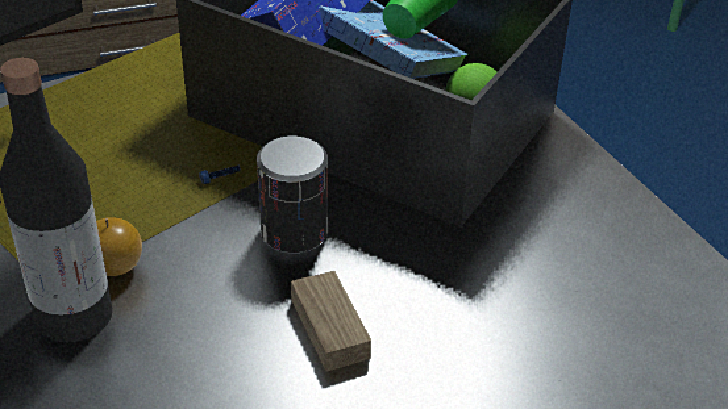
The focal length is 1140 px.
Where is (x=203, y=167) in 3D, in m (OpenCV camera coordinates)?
(-0.187, -0.043, 1.357)

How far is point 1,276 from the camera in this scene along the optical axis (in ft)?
3.996

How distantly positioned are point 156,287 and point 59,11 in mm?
344

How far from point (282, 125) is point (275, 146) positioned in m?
0.137

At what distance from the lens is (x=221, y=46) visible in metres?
1.327

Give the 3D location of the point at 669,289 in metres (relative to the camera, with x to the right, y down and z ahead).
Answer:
(0.332, 0.093, 1.223)

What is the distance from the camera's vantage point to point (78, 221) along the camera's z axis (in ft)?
3.493

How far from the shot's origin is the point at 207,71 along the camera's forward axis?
1.365 m

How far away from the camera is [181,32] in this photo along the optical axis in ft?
4.428

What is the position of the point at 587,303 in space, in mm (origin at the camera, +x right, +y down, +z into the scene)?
(239, 105, 1205)

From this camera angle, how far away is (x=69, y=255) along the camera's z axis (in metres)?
1.079

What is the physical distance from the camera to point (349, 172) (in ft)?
4.382

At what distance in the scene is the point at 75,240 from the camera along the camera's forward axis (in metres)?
1.073

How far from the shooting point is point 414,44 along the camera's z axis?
1.362 metres
